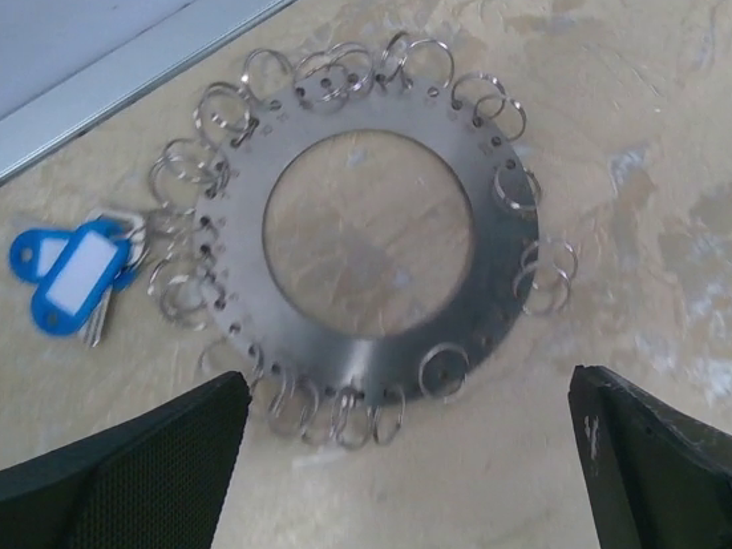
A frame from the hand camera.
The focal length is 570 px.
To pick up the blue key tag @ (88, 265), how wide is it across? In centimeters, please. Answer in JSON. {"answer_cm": 2.1}
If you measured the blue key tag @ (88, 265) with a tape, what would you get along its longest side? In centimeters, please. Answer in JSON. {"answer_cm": 4.3}
